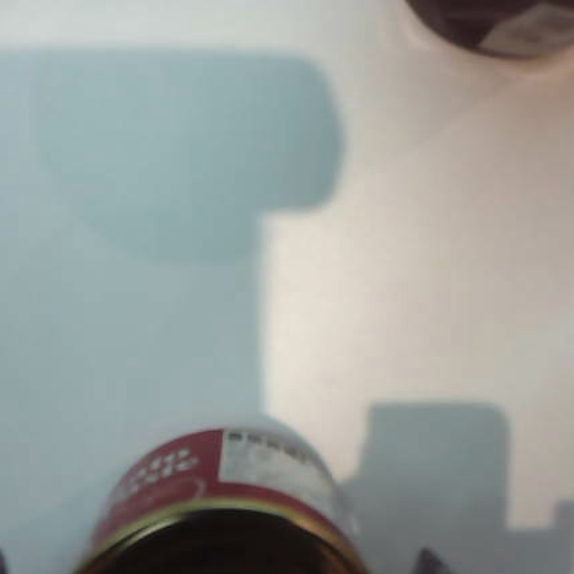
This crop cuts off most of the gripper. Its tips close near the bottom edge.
tool-frame move to the can seen at (222, 546) - right by 0.3cm, up by 0.8cm and back by 0.2cm
